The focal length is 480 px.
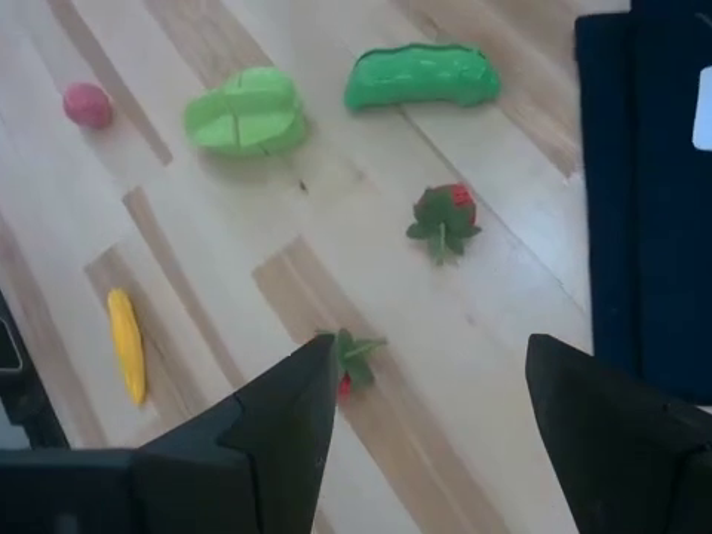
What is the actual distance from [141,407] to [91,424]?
33mm

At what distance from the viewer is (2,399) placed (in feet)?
0.99

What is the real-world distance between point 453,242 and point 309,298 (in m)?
0.09

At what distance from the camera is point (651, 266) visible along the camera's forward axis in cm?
23.5

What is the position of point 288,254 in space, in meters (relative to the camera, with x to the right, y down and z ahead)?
(-0.039, -0.007, 0.290)

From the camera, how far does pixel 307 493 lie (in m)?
0.08

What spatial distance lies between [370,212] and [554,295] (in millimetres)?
113

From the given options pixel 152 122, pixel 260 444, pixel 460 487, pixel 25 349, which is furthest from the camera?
pixel 152 122

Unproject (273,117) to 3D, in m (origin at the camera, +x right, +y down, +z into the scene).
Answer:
(-0.046, -0.085, 0.280)

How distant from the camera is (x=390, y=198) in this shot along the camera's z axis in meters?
0.29

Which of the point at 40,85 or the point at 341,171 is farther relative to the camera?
the point at 40,85

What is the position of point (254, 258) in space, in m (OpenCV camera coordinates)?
(-0.060, -0.005, 0.294)

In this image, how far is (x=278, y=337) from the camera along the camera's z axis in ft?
0.91

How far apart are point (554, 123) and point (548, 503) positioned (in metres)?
0.20

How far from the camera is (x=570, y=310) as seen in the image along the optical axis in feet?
0.81

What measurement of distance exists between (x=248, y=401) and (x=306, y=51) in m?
0.30

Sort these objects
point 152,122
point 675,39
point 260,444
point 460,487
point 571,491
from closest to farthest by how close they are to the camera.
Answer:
1. point 260,444
2. point 571,491
3. point 460,487
4. point 675,39
5. point 152,122

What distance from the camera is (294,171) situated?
305 millimetres

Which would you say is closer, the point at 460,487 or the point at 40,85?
the point at 460,487

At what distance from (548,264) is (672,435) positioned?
0.679 feet

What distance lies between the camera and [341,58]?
12.61 inches

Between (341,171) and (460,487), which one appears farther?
(341,171)

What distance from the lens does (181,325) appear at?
29.3 cm
